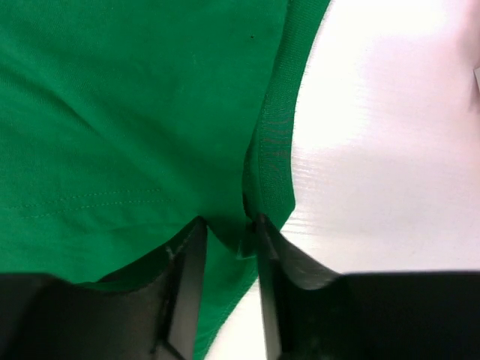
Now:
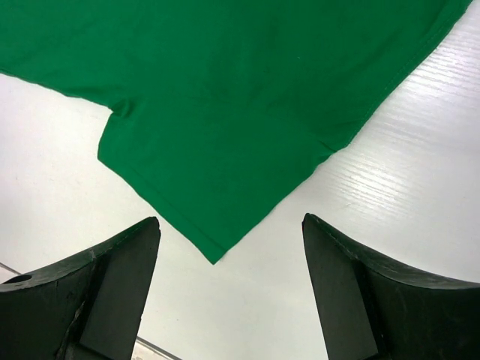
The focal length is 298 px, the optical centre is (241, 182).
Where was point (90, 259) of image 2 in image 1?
on the gripper
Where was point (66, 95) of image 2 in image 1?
out of view
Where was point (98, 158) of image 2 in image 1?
out of view
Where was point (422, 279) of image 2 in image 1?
on the gripper
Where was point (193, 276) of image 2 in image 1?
out of view
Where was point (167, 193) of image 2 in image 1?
out of view
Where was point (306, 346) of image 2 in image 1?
out of view
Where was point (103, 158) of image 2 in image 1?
out of view
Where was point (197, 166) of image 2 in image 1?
out of view
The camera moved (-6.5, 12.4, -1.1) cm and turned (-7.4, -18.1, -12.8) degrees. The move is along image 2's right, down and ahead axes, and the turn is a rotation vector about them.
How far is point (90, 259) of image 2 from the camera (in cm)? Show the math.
Match in image 1: it moves with the camera, so can't triangulate
Estimated depth ≈ 8.9 cm
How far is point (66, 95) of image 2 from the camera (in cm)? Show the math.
Match in image 1: out of view, so can't triangulate
Estimated depth ≈ 29.8 cm
